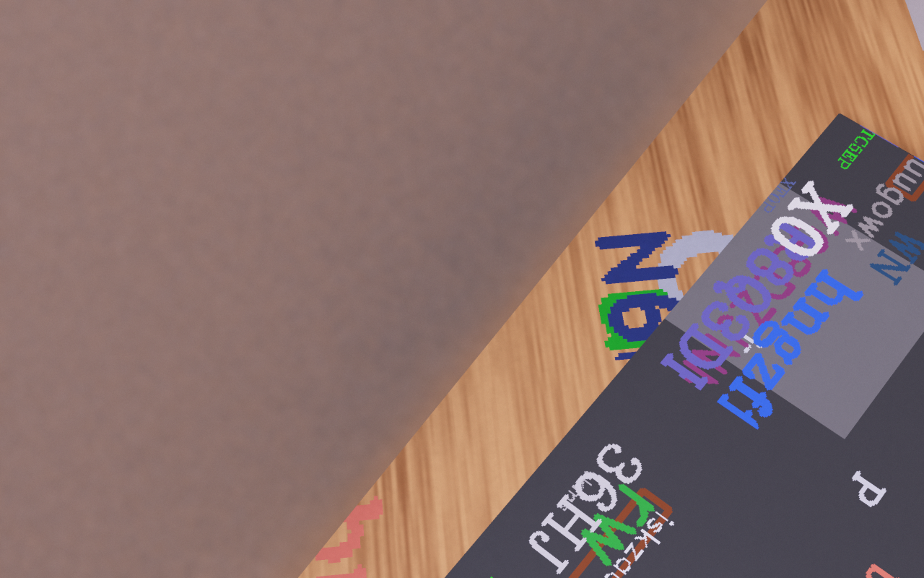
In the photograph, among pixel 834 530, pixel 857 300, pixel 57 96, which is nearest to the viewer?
pixel 57 96

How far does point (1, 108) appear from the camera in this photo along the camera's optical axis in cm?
11.2

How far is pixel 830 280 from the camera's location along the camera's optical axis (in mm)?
257

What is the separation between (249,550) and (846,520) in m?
0.104

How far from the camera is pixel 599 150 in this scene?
0.265 metres

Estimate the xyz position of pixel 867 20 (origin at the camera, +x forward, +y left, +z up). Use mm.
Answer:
(313, -96, 63)

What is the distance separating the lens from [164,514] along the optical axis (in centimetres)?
18.3

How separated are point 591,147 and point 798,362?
0.057 metres

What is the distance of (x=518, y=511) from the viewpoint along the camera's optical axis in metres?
0.235

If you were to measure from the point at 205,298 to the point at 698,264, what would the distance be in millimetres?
144

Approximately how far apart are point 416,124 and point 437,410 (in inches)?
3.60

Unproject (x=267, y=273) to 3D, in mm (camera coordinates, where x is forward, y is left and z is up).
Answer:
(170, 25, 2)

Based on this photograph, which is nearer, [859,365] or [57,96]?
[57,96]

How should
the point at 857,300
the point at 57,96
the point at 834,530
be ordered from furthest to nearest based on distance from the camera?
the point at 857,300 → the point at 834,530 → the point at 57,96

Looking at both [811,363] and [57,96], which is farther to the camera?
[811,363]

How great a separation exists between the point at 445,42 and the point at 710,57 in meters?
0.136

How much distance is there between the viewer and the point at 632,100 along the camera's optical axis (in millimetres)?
266

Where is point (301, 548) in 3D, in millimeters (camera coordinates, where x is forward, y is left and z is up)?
(239, 29, -47)

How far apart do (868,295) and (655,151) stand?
61mm

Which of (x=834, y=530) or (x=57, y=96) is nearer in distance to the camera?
(x=57, y=96)

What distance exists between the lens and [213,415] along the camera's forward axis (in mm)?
179

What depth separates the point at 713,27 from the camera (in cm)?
28.9

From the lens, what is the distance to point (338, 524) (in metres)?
0.250
